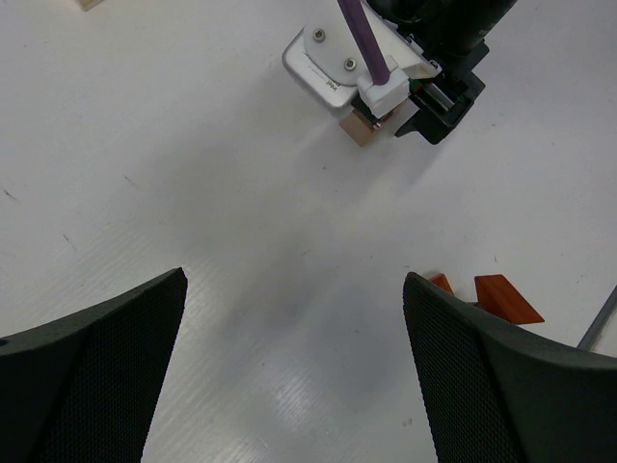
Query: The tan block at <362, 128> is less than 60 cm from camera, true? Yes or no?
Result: yes
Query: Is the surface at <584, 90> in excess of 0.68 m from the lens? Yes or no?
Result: no
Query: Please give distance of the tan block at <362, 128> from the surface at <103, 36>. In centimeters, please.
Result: Just about 23.8 cm.
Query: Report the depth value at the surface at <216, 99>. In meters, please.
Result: About 0.330 m from the camera.
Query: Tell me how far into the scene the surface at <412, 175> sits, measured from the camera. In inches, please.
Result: Its depth is about 13.7 in.
